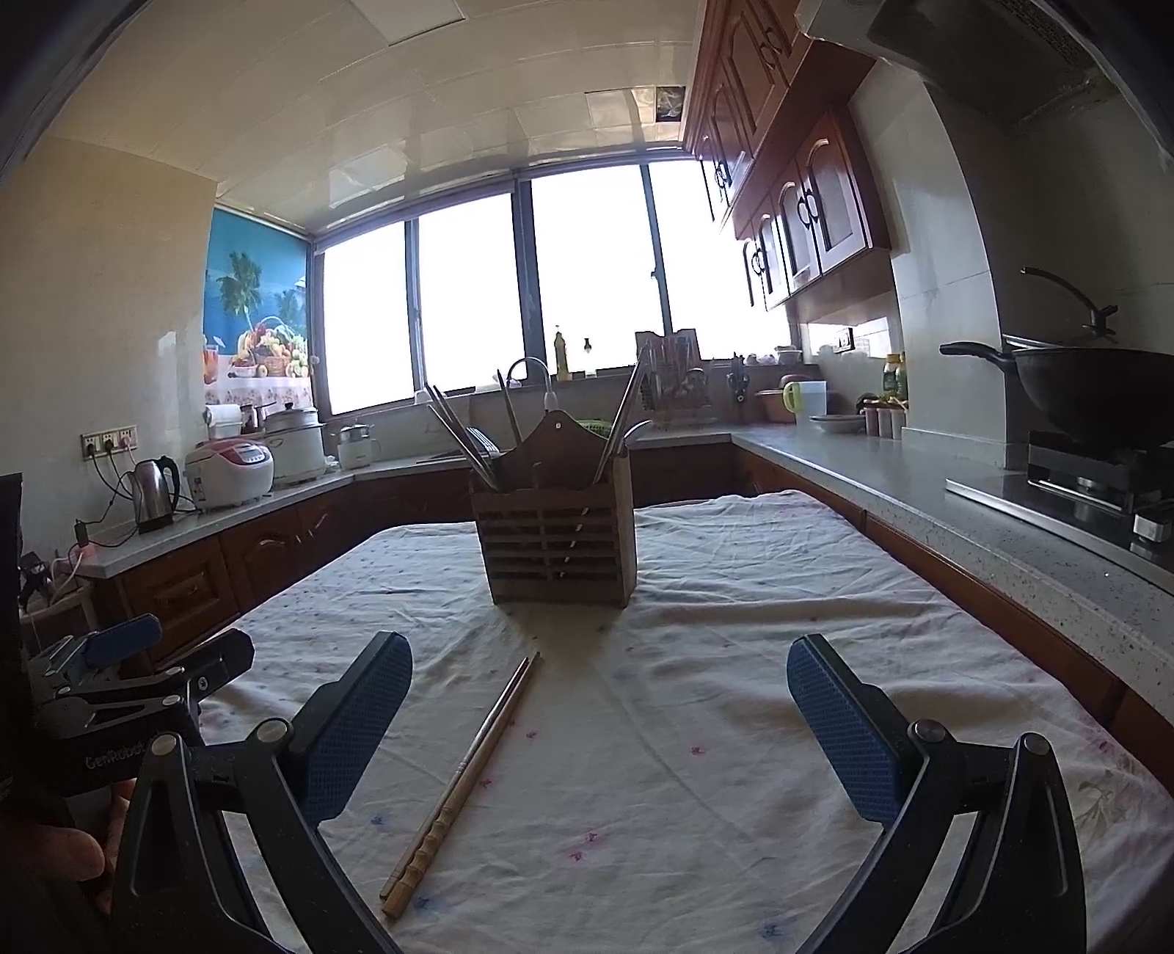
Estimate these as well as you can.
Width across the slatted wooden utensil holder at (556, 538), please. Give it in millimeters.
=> 153 millimeters.
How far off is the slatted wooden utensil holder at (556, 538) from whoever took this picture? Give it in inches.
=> 16.3 inches.
